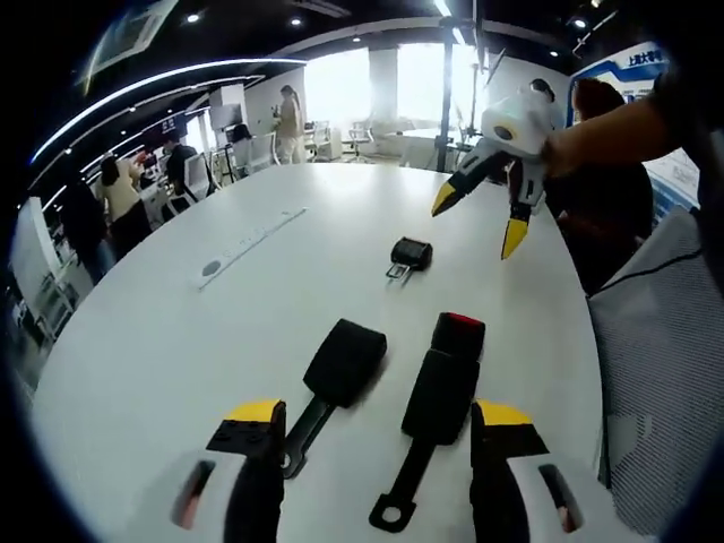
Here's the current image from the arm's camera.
Q: checking depth order, the spot at pixel (x=334, y=348) or the spot at pixel (x=256, y=270) nearer the camera?
A: The spot at pixel (x=334, y=348).
Q: Of the spot at pixel (x=506, y=444) and the spot at pixel (x=494, y=373), which sits deeper in the scene?
A: The spot at pixel (x=494, y=373).
Q: Depth check: is the spot at pixel (x=210, y=378) in front of the spot at pixel (x=371, y=265) from the camera's point of view?
A: Yep.
Q: What is the distance between the camera and the spot at pixel (x=172, y=222)? (Unit: m) No need to be exact.
A: 0.54 m.
Q: Calculate the distance from the spot at pixel (x=371, y=265) to the spot at pixel (x=256, y=270). (Unit: m) No need to be exact.
A: 0.17 m.
